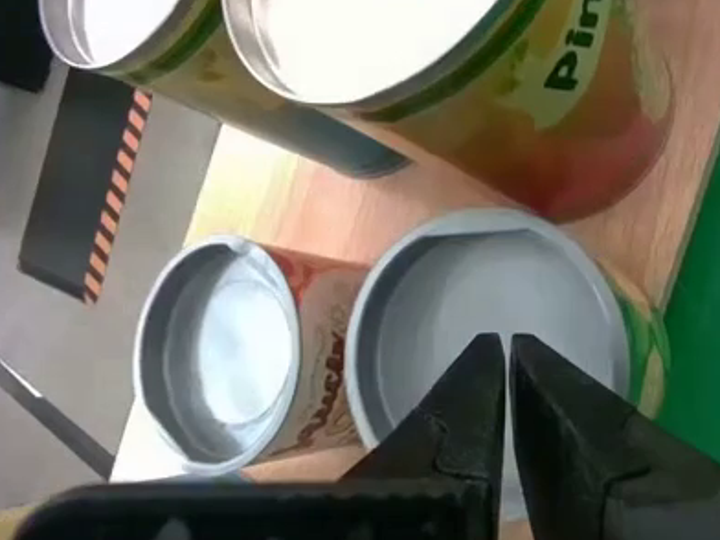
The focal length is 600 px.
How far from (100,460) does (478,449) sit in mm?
1840

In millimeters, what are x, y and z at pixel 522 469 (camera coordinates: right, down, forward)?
(25, 30, 88)

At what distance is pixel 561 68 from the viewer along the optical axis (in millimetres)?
98

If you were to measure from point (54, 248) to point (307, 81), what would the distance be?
2.079 meters

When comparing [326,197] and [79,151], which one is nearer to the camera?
[326,197]

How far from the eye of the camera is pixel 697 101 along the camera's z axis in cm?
14.7

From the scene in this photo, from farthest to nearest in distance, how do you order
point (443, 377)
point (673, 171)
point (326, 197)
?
point (326, 197)
point (673, 171)
point (443, 377)

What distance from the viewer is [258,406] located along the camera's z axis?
170 millimetres

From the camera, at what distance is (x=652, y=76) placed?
0.130m

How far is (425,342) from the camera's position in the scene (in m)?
0.141

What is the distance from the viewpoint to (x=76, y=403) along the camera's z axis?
1.818m

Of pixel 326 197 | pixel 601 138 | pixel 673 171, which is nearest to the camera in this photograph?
pixel 601 138

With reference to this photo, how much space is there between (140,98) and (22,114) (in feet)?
1.974

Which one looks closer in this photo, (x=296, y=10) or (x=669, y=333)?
(x=296, y=10)

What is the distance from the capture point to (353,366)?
0.139 meters

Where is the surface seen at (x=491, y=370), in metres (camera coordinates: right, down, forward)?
(0.020, 0.015, 0.087)

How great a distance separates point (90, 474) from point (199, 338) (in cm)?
166.3

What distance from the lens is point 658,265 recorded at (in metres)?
0.149

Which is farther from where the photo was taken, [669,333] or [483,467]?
[669,333]

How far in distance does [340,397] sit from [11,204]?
7.432 ft

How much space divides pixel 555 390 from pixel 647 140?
0.094 m

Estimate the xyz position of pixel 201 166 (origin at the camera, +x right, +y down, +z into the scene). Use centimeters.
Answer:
(-40.8, -27.5, 163.8)

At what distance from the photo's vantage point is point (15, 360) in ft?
6.593
